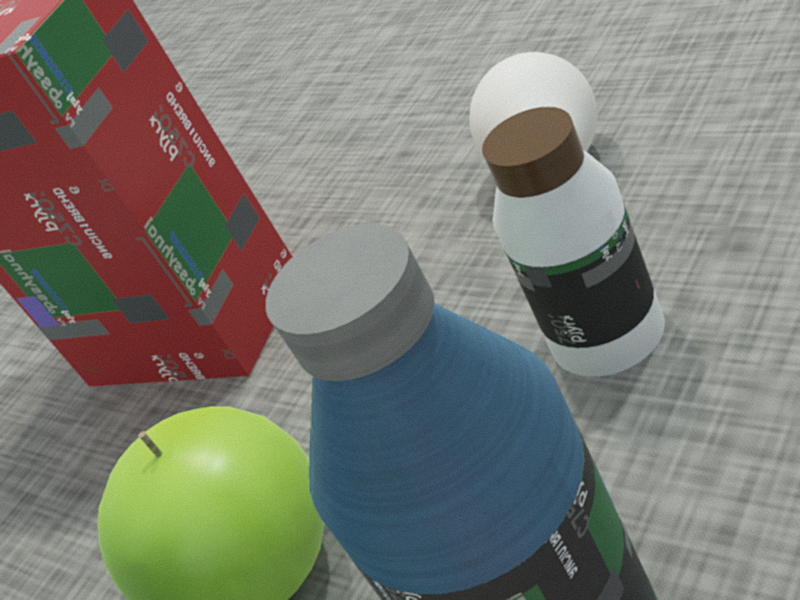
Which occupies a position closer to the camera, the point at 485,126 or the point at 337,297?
the point at 337,297

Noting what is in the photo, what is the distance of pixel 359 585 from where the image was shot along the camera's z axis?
0.354 m

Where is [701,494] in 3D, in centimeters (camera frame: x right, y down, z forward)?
(9.2, 5.9, 32.6)

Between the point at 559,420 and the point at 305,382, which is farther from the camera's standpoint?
the point at 305,382

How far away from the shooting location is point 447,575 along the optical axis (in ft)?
0.709

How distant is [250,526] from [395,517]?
0.403ft

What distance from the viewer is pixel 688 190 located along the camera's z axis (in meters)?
0.432

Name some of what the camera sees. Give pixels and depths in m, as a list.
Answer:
- bottle [571, 244]: 0.340 m

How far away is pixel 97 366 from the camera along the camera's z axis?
1.601 ft

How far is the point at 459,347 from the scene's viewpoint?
0.211 metres

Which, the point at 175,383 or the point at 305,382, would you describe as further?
the point at 175,383

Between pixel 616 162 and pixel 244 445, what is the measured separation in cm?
22.0

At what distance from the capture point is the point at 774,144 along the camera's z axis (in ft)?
1.414

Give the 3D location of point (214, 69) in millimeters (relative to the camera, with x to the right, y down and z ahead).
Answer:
(-125, -155, 722)

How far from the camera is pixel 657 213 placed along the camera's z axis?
429 millimetres

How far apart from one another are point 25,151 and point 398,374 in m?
0.246

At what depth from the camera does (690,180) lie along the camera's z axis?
436mm

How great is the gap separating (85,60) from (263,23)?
1.223ft
